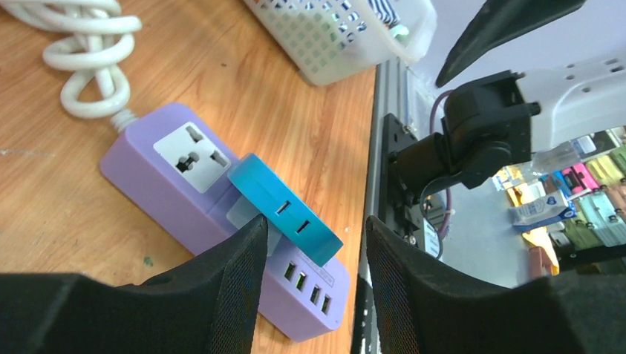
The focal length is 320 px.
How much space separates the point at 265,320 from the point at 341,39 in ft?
0.761

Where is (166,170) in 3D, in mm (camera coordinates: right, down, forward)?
(-72, -3, 160)

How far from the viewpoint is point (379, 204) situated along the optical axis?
1.106 feet

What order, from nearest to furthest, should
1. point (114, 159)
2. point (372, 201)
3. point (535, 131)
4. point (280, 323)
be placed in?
point (114, 159) < point (280, 323) < point (535, 131) < point (372, 201)

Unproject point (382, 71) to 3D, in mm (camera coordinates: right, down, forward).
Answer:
(110, -168, 508)

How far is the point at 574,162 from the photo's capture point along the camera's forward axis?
0.600 m

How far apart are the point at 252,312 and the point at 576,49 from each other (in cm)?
65.5

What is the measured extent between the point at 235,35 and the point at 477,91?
232mm

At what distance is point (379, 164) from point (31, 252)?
306 mm

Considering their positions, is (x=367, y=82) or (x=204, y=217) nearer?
(x=204, y=217)

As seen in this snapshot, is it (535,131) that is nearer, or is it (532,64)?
(535,131)

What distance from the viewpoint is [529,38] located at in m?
0.530

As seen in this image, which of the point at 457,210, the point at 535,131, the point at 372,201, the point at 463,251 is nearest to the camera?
the point at 535,131

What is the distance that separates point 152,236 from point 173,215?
0.060 feet

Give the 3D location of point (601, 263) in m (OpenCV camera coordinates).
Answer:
(2.999, 0.904, 3.231)

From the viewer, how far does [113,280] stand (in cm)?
15.3

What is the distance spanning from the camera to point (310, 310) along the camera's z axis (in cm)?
17.9

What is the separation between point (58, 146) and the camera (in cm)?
16.1

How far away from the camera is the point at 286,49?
321 millimetres

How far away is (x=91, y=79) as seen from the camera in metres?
0.186

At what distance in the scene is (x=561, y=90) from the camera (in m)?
0.263

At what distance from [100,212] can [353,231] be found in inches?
7.74

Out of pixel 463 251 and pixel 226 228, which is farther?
pixel 463 251
